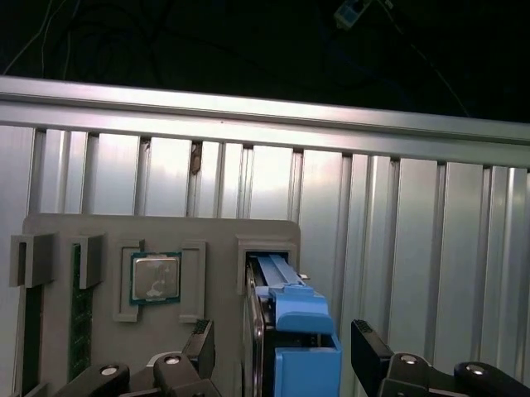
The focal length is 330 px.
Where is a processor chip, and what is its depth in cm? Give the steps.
Location: (155, 272)
Edge pixels: (155, 253), (155, 303)
Size in pixels = 303 - 253 = 50 px
True size ≈ 3.6 cm
Distance from the camera = focal length × true size / size in pixels = 330 × 3.6 / 50 = 23.8 cm
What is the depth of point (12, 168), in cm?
24.7
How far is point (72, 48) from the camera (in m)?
1.10
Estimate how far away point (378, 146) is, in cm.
26.5
